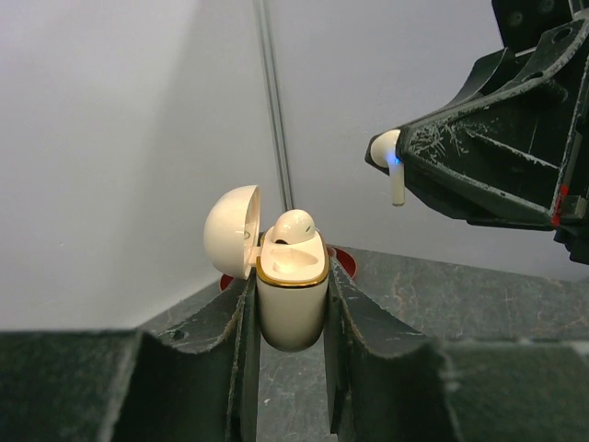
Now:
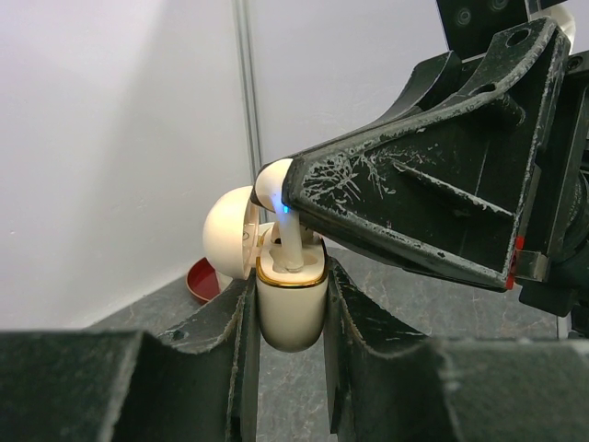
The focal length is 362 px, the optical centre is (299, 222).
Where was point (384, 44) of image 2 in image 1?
[404, 46]
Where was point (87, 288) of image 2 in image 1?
[129, 294]
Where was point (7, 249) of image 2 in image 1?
[58, 259]
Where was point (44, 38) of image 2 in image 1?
[85, 65]
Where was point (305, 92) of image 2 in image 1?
[328, 98]
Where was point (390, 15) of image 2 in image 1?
[410, 17]
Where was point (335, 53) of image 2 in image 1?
[356, 58]
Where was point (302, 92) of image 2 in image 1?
[325, 98]
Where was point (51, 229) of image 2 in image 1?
[95, 240]
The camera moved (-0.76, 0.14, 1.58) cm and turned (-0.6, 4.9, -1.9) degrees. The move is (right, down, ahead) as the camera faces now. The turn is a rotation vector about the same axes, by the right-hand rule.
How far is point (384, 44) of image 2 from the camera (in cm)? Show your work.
Same point in image 1: (404, 46)
Lens distortion: small
Without the rotation = (404, 46) rotated by (0.6, -4.9, 1.9) degrees = (377, 48)
Parallax in x = 377 − 384 = -7 px, too small to triangulate
Depth ≈ 73.4 cm
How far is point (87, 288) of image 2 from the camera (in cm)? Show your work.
Same point in image 1: (129, 294)
Lens distortion: small
Without the rotation = (129, 294) rotated by (0.6, -4.9, 1.9) degrees = (88, 287)
Parallax in x = 88 − 87 = 1 px, too small to triangulate
Depth ≈ 67.4 cm
